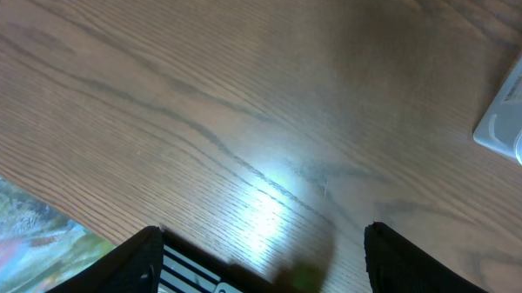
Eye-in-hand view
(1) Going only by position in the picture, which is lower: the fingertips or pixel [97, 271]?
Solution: pixel [97, 271]
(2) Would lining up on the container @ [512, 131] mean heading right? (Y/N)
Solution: Y
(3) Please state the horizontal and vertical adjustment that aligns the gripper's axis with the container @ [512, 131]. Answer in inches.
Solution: right 7.8 inches; down 1.0 inches
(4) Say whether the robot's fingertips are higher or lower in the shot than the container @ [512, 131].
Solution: lower
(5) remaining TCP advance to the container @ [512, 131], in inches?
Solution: 5.5 inches
